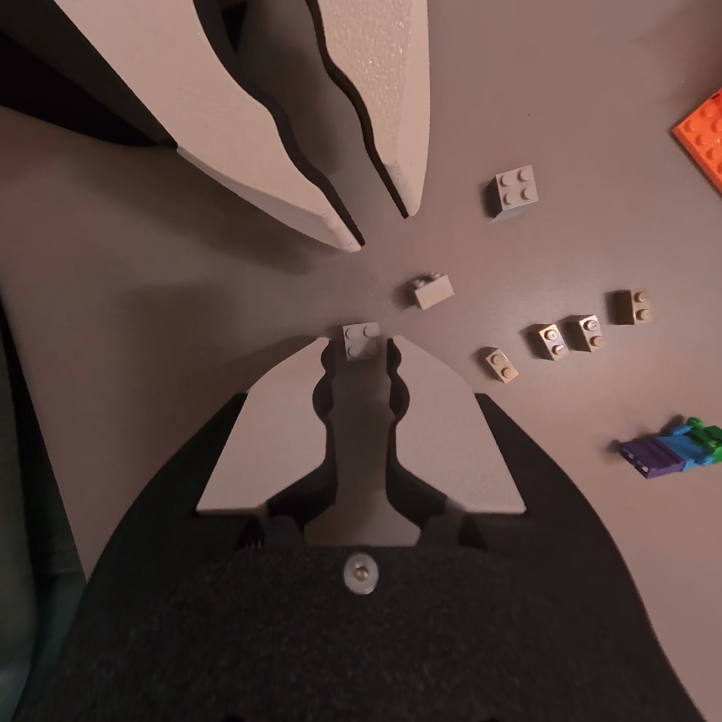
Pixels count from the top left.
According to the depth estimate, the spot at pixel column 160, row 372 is 16 cm from the camera.
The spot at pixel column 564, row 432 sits 16 cm from the camera.
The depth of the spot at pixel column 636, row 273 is 15 cm.
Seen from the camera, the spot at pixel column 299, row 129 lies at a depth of 15 cm.
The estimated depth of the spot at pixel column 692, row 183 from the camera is 14 cm.
